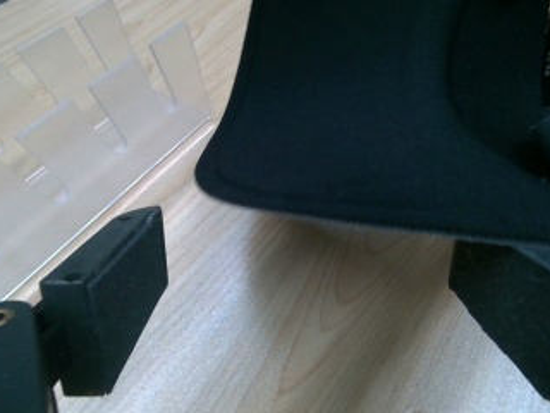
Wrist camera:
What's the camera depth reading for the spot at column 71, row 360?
roughly 6.9 cm

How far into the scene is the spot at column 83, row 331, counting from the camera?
roughly 6.7 cm

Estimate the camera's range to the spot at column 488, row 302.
roughly 8.7 cm

